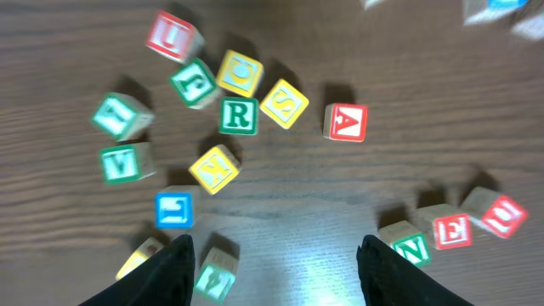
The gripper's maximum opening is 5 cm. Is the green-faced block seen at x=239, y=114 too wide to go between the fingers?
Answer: no
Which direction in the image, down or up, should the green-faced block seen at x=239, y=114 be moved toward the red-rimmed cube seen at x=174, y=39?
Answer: up
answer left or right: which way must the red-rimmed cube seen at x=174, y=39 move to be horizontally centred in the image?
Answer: right
